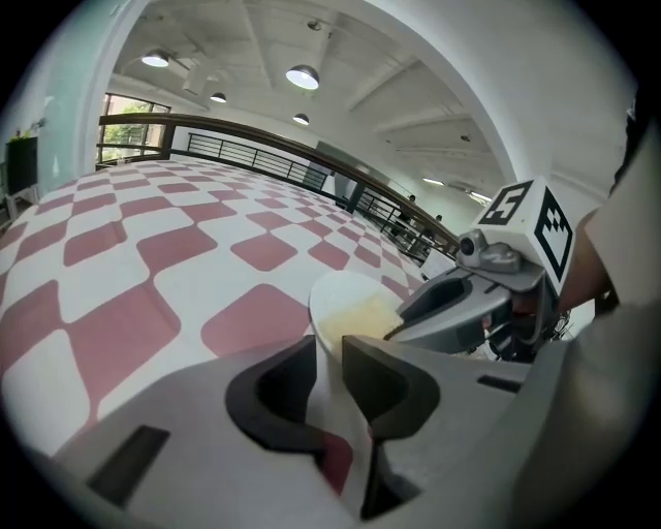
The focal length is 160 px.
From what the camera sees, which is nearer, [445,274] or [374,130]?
[445,274]

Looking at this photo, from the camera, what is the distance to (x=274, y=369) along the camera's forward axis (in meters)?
0.064

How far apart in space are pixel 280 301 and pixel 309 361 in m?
0.063

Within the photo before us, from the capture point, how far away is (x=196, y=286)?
111 mm

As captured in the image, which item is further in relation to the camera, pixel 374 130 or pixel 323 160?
pixel 374 130

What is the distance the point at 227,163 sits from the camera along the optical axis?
77.1cm

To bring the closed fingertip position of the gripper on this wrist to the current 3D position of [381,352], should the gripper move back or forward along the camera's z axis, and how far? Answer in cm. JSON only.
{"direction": "back", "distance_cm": 3.8}

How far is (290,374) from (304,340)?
25mm

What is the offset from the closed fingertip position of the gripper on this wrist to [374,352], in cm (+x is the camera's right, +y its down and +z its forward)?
(1.6, -0.4, -3.6)

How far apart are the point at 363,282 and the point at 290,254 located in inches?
4.35

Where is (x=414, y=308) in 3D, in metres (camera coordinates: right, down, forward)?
(0.082, 0.046, 0.135)

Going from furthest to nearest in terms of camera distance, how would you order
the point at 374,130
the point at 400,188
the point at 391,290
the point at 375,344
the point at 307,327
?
the point at 400,188
the point at 374,130
the point at 391,290
the point at 307,327
the point at 375,344

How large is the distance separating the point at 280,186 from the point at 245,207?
37.9cm

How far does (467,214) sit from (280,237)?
6768mm

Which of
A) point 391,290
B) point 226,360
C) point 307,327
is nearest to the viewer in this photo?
point 226,360

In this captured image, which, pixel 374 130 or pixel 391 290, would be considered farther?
pixel 374 130

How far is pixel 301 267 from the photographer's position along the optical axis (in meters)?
0.201

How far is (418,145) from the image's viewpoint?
4002 mm

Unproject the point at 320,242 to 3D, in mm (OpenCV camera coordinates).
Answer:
(-17, -35, 295)

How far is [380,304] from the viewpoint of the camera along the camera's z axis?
12.9cm

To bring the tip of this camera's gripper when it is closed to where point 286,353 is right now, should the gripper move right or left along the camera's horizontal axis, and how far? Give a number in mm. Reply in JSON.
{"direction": "left", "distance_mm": 32}

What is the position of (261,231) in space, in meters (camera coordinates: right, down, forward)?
(-0.106, -0.045, 0.232)

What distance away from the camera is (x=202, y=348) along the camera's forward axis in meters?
0.078

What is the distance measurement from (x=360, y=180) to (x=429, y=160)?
5707 millimetres

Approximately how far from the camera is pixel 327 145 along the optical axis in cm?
481.0

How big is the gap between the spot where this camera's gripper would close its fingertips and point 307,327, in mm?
35

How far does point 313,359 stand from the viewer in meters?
0.104
